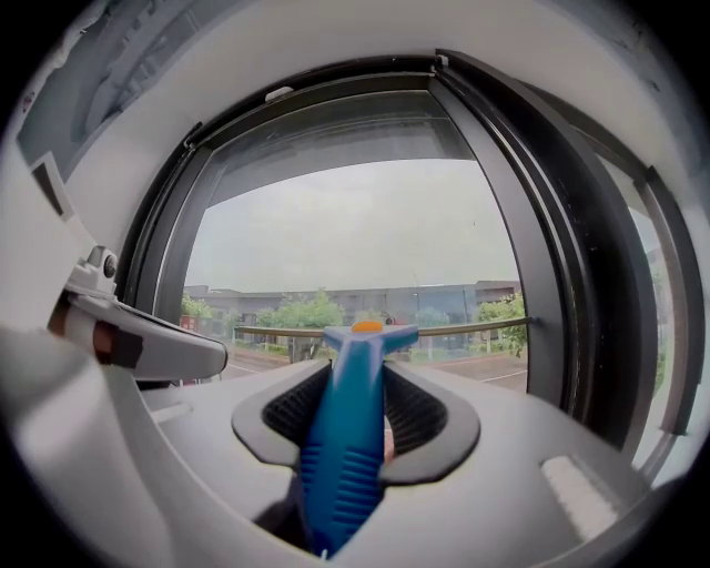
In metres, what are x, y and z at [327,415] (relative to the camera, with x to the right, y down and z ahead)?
(-0.014, 0.061, 0.064)

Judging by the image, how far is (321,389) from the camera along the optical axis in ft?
0.26

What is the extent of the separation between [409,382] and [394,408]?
26 millimetres

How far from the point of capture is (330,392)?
0.07m

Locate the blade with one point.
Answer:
(444, 327)

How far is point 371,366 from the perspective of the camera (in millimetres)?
84

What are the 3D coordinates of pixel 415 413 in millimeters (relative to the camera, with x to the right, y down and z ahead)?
(26, 60, 62)

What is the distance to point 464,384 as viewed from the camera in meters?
0.06

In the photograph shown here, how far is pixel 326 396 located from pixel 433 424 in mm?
50

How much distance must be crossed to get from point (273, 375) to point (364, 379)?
0.04 meters

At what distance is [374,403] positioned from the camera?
68mm

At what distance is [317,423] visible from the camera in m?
0.06

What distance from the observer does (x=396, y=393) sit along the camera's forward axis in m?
0.07

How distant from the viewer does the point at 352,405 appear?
0.216 ft

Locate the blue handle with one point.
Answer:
(348,444)

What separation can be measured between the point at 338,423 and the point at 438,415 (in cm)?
4.2
